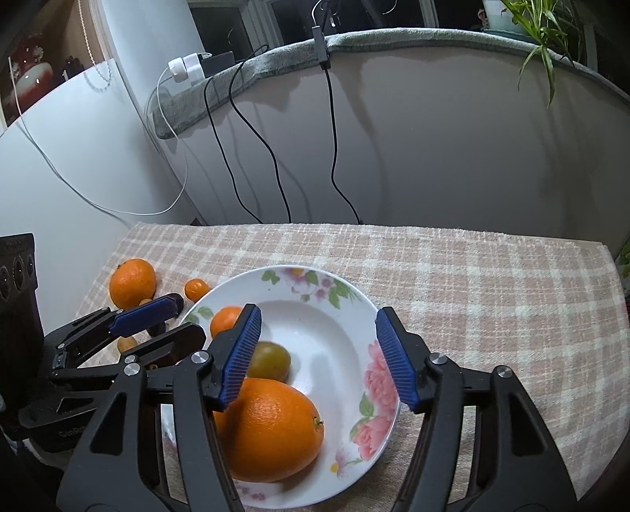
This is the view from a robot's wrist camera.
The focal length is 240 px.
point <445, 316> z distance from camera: 16.1 cm
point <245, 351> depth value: 9.1 cm
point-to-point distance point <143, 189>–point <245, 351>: 55.4 cm
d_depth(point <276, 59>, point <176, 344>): 15.7 cm
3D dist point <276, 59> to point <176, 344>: 36.4 cm
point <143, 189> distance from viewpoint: 45.3 cm
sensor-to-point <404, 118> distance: 29.9 cm
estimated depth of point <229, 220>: 60.2 cm
